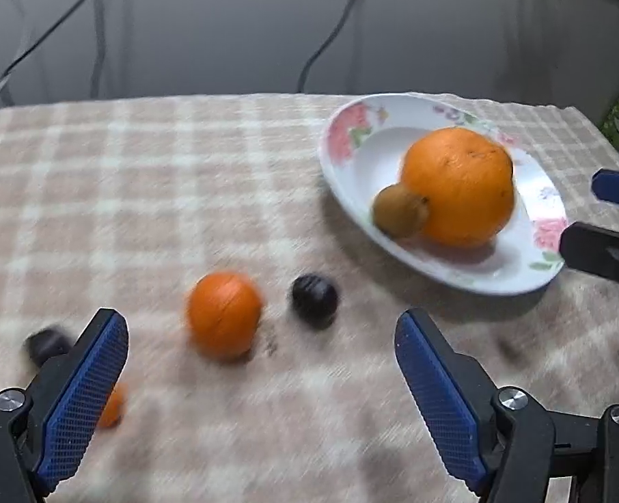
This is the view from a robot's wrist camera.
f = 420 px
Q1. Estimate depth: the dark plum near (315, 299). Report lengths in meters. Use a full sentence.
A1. The dark plum near (315, 299) lies at roughly 0.19 meters from the camera.

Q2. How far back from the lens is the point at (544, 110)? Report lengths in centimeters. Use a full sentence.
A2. From where the picture was taken, the point at (544, 110) is about 44 centimeters away.

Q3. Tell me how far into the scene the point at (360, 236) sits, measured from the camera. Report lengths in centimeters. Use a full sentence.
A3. Along the camera's viewing axis, the point at (360, 236) is 25 centimeters out.

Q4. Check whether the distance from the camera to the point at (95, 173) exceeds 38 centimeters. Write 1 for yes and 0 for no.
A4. 0

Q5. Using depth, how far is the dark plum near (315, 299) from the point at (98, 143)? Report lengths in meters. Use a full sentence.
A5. distance from the dark plum near (315, 299) to the point at (98, 143) is roughly 0.18 meters

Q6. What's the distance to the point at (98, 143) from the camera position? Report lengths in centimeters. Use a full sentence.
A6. Along the camera's viewing axis, the point at (98, 143) is 25 centimeters out.

